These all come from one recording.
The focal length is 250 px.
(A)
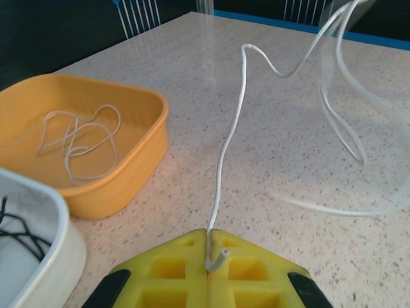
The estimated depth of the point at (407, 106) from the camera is 34 centimeters.
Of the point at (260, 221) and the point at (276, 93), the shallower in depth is the point at (260, 221).
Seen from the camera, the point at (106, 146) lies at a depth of 33 centimeters.
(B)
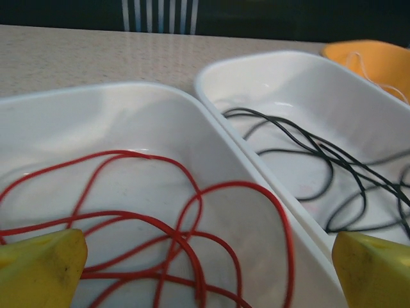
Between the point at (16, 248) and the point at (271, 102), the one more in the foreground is the point at (16, 248).
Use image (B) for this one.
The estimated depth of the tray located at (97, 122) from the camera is 19 centimeters.
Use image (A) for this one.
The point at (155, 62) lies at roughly 50 centimeters from the camera.
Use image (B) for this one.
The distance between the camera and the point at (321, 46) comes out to 48 centimeters.
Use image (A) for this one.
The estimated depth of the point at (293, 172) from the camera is 28 centimeters.
